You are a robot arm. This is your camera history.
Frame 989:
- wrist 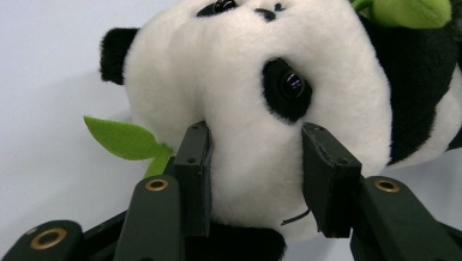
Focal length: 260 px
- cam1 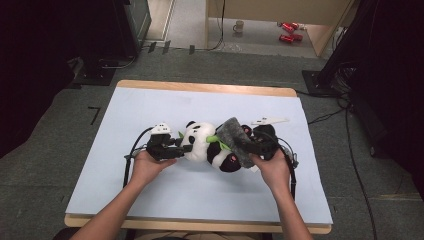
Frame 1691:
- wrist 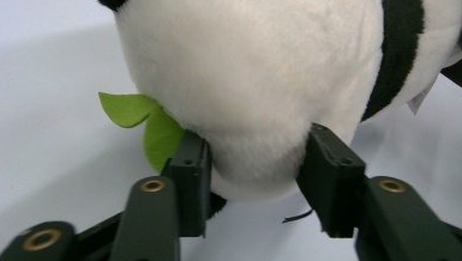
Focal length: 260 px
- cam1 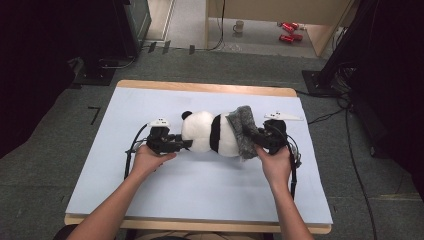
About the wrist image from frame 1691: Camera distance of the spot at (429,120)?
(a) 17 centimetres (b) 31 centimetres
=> b
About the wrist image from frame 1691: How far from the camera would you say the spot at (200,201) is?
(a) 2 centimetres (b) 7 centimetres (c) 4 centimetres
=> b
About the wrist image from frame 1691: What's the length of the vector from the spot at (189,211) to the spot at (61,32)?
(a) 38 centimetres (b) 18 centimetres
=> b
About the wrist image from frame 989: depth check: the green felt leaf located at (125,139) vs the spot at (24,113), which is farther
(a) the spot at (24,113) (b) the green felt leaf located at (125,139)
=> a
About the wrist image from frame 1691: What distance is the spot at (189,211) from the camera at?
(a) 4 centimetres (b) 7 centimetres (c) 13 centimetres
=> b
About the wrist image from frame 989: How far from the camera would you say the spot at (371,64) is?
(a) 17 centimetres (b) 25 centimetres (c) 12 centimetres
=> c
